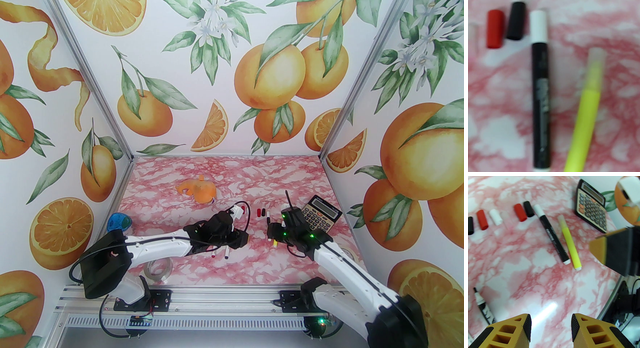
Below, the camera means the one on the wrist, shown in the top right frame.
From where this photo was taken, how far away is the white cap near (538, 26)? A rough figure will do. Tell me briefly.
Answer:
Somewhere near 0.16 m.
what is distance between the white cap near (538, 26) and the translucent cap near (595, 61)
A rough figure will do. Tell me briefly.
Answer:
I'd say 0.06 m.
How far away from the viewer does the yellow pen near (584, 122) sit? A rough figure will do. Tell me briefly.
Answer:
0.15 m, roughly.
depth from camera for the black pen near (540, 93)
A rough figure will do. Tell me briefly.
Answer:
Somewhere near 0.16 m.
